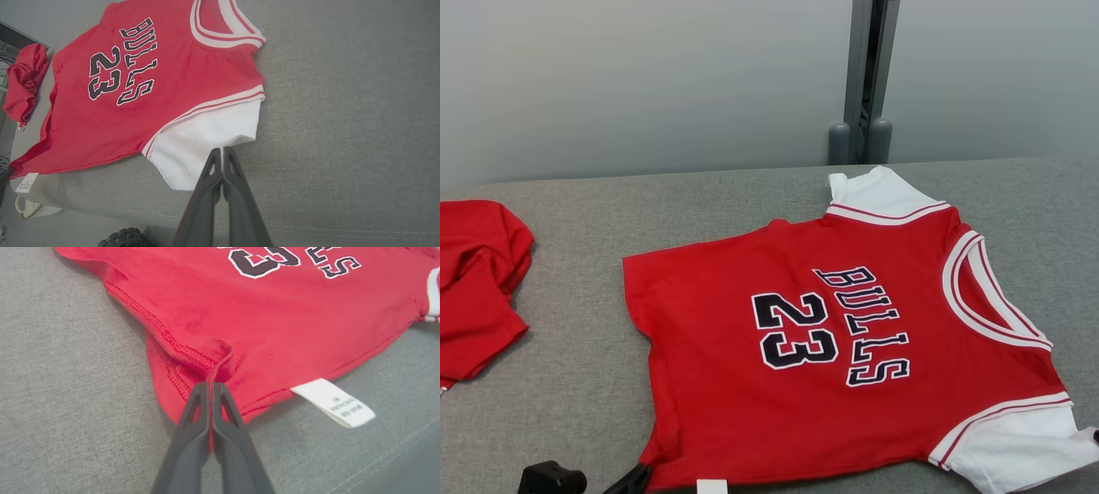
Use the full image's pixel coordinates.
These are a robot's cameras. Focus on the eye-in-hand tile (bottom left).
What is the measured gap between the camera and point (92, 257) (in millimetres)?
211

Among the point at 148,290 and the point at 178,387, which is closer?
the point at 178,387

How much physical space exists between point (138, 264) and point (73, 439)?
14.6 cm

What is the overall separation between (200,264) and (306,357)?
0.125 m

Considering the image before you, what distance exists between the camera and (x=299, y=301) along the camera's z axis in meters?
0.226

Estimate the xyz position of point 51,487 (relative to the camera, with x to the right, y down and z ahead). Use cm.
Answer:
(-9.2, 6.4, 13.2)

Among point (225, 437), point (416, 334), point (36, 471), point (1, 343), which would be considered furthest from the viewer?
point (416, 334)

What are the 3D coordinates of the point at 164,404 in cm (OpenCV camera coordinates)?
(-3.2, 2.0, 14.4)

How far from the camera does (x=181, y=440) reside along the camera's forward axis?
0.075 m

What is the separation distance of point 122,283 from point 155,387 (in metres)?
0.099

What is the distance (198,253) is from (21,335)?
161 millimetres

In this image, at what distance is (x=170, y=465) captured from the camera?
6.8 cm

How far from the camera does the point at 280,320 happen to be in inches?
8.16

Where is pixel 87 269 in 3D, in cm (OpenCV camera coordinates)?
(-11.3, -8.7, 21.2)

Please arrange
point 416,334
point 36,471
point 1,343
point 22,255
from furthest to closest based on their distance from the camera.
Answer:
point 416,334
point 22,255
point 1,343
point 36,471

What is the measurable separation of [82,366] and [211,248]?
0.547 feet

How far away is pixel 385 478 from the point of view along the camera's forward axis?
0.178 m

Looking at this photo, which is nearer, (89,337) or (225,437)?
(225,437)

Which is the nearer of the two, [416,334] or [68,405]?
[68,405]

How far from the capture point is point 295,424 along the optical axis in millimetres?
180

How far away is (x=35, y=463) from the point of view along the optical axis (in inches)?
5.33

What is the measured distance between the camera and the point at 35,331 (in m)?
0.175

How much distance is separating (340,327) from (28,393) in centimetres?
23.0
